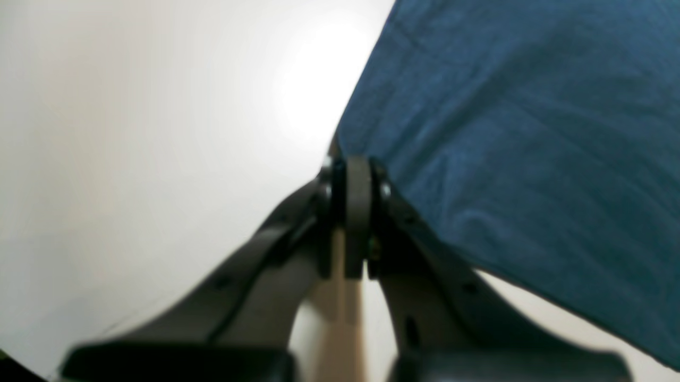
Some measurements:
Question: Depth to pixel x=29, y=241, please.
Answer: Roughly 105 millimeters.

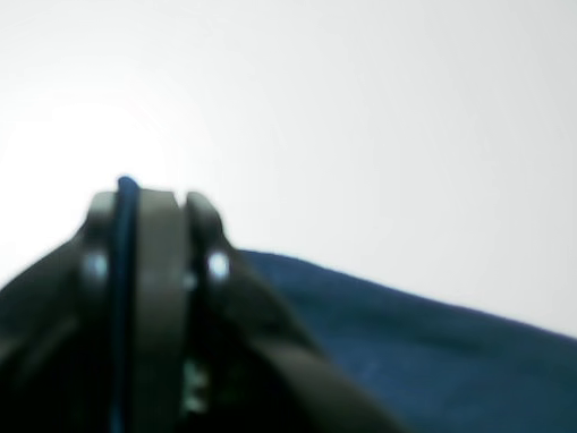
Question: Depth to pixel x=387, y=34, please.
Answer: Roughly 193 millimeters.

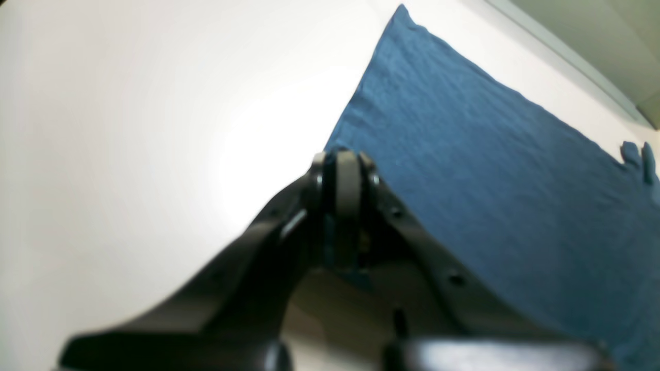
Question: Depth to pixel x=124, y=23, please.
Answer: Roughly 235 millimeters.

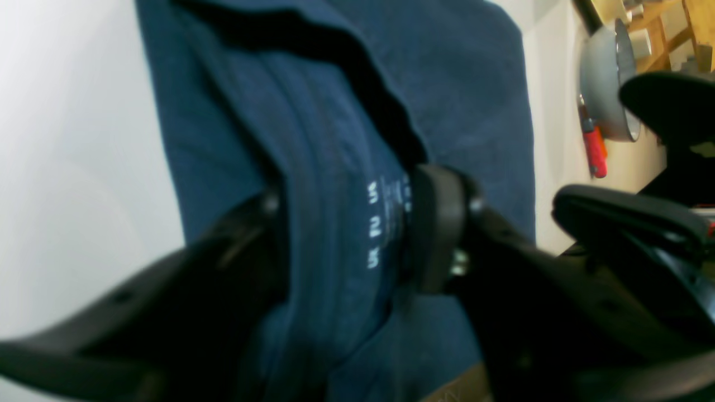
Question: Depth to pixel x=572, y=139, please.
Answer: Roughly 472 millimeters.

